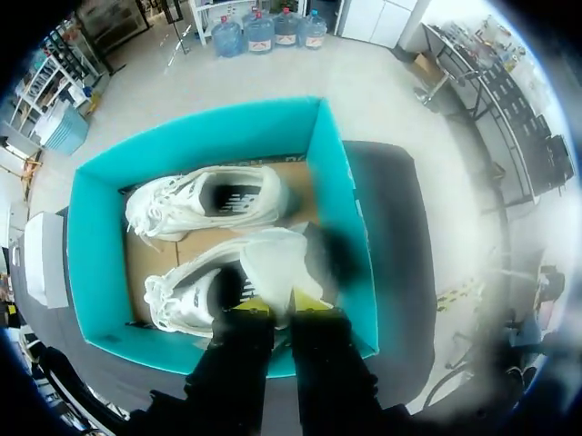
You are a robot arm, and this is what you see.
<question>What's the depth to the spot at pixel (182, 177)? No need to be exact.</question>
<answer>Approx. 0.22m.</answer>
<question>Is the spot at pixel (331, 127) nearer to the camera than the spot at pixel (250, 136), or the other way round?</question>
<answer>The spot at pixel (331, 127).</answer>
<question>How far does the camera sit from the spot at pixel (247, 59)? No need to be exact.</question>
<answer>Approx. 1.34m.</answer>
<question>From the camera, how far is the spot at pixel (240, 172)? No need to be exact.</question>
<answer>Approx. 0.24m.</answer>
